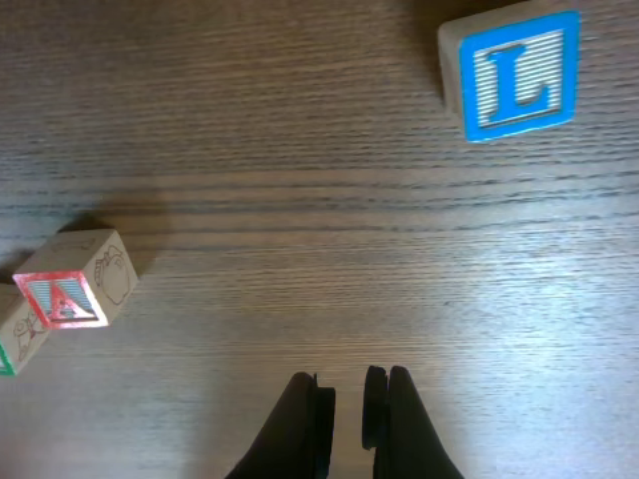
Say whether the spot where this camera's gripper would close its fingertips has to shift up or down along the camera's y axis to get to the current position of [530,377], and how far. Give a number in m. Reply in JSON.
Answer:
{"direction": "down", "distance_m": 0.039}

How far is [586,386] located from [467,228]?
12.6 centimetres

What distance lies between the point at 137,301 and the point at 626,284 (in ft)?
0.754

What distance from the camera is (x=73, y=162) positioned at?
0.575 ft

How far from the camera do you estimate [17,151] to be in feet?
0.570

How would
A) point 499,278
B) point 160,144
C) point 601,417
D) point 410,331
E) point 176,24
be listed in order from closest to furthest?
point 176,24
point 160,144
point 499,278
point 410,331
point 601,417

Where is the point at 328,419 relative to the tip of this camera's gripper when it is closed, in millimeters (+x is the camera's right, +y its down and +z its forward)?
(1, 1, -9)

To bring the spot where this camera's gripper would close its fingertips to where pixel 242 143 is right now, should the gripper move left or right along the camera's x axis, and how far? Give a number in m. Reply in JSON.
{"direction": "left", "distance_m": 0.030}

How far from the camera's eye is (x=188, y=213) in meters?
0.186

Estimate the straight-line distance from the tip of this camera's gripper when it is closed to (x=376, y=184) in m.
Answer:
0.099

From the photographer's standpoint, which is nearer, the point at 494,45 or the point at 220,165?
the point at 494,45

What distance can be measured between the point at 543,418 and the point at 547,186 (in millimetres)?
151

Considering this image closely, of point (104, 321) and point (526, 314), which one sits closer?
point (104, 321)

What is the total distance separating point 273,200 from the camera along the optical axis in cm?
18.0

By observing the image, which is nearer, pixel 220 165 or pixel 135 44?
pixel 135 44

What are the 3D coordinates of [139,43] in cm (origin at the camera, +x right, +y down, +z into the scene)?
(-6.3, -6.8, 14.9)

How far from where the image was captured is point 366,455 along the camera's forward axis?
0.277 meters

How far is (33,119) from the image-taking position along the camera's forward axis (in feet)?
0.546

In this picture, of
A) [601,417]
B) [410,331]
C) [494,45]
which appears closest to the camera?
[494,45]

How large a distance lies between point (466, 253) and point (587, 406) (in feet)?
0.434

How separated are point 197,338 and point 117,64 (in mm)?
136

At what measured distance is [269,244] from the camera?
192 millimetres

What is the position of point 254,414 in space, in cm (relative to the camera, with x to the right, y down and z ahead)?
(-3.9, 10.5, 25.9)

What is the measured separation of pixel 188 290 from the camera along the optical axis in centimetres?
20.9

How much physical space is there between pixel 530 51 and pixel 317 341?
16.0cm

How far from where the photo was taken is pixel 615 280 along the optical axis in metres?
0.191

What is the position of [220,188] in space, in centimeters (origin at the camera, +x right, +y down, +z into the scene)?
(-4.1, -2.1, 17.8)
